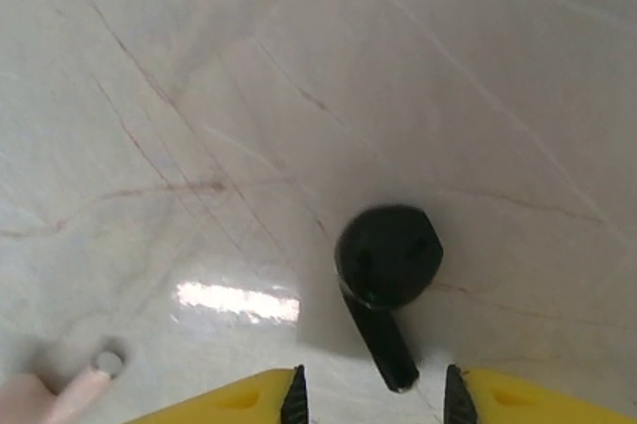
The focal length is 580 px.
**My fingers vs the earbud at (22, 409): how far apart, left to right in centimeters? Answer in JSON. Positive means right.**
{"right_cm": -7.0}

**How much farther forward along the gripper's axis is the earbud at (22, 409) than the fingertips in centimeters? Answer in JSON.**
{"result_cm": 1.5}

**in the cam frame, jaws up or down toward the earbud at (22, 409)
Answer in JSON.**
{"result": "down"}

